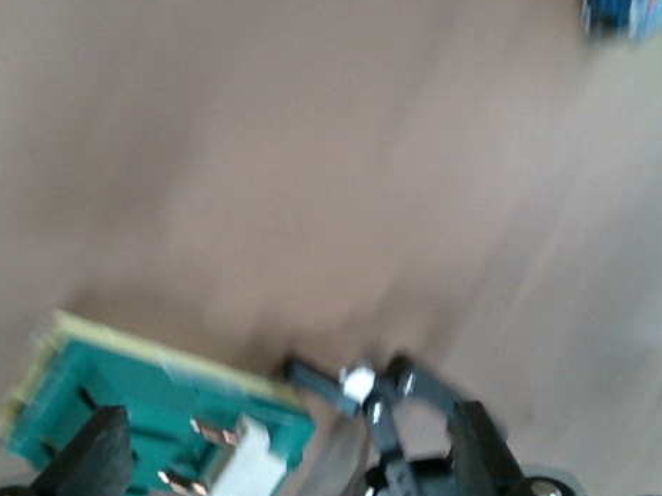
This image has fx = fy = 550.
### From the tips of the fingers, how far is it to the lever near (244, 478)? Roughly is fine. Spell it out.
Three inches

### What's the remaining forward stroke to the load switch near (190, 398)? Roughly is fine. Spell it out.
Two inches

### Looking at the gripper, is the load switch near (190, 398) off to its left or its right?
Left

